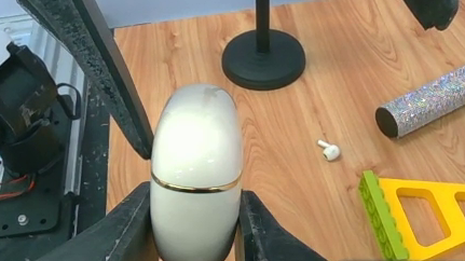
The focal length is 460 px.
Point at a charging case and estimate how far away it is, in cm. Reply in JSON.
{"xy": [195, 168], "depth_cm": 10.2}
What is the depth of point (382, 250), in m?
0.431
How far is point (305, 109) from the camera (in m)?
0.559
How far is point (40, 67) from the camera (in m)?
0.450
